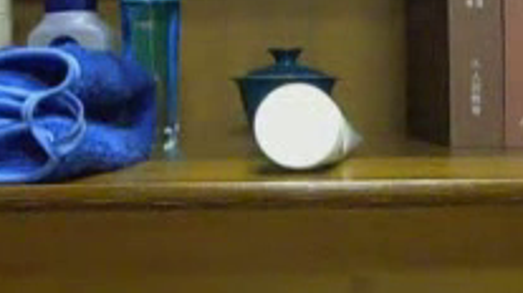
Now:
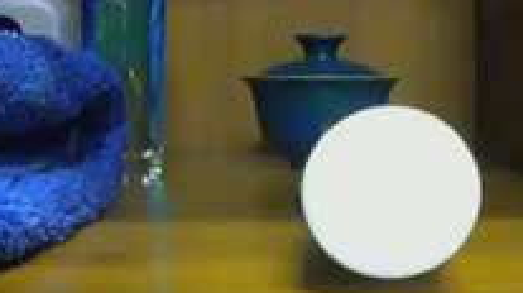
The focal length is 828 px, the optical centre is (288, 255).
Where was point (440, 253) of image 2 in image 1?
[320, 157]
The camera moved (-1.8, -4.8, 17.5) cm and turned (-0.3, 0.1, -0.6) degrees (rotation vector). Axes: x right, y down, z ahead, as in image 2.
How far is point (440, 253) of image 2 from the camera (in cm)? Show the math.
Match in image 1: (320, 157)
Lens distortion: too large to triangulate
Depth ~ 16.4 cm
